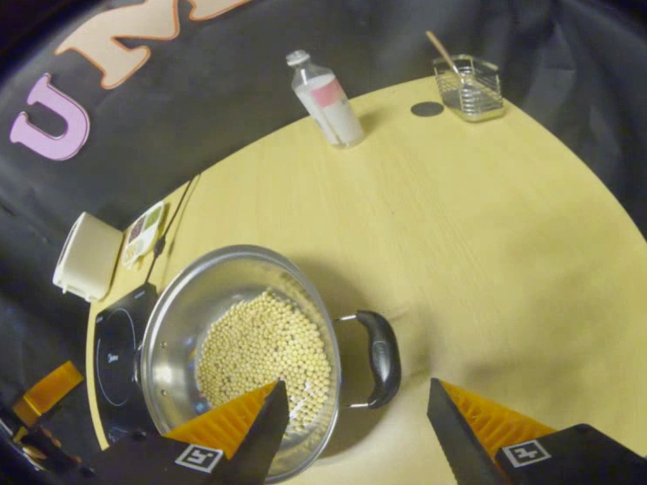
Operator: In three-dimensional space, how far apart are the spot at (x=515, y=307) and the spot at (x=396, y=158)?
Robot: Roughly 26.6 cm.
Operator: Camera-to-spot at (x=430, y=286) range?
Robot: Close to 25.1 cm.
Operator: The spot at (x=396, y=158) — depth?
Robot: Close to 36.2 cm.
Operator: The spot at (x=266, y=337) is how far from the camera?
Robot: Roughly 29.8 cm.
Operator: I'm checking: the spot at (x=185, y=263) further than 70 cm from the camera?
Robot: No.
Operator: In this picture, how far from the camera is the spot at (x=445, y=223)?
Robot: 28.0 cm from the camera.
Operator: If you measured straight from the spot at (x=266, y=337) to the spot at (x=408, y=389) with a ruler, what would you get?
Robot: roughly 17.0 cm
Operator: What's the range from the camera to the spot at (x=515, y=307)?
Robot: I'd estimate 20.3 cm.
